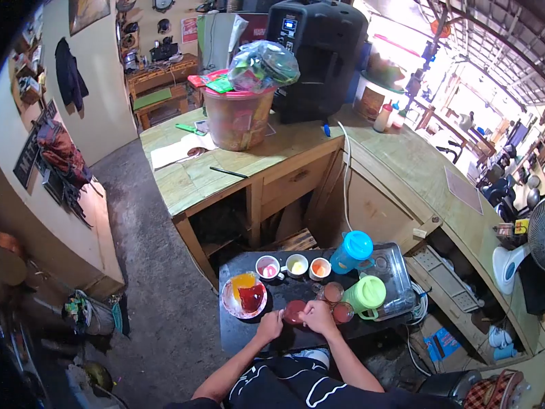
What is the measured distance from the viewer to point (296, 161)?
78.6 cm

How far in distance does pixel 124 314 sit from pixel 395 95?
2.126 m

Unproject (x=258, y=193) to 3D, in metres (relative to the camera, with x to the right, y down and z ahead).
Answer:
(-0.053, -0.039, 0.769)

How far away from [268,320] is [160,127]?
873mm

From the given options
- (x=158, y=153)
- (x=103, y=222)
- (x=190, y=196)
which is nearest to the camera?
(x=190, y=196)

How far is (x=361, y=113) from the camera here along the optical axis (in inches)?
37.02

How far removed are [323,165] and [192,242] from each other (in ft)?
2.204

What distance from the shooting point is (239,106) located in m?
0.565

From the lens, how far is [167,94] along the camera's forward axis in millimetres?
2109

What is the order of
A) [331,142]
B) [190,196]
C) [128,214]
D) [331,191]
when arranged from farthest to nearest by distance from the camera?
1. [128,214]
2. [331,191]
3. [331,142]
4. [190,196]

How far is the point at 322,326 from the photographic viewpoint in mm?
467

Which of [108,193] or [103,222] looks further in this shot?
[108,193]

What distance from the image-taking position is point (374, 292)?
1.820ft

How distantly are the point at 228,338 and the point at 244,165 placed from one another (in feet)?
1.999

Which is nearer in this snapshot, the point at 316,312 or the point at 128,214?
the point at 316,312

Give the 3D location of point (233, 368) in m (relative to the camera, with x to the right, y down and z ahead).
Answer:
(-0.109, 0.395, 0.388)

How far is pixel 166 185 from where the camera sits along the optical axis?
0.609 meters

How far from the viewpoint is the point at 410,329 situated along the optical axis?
1056mm

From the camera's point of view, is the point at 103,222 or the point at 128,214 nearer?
the point at 103,222

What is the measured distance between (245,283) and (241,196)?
0.315 m

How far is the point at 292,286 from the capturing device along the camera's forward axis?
0.750m

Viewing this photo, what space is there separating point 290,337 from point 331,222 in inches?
26.37

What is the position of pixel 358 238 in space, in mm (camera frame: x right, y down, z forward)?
(294, 119, 671)
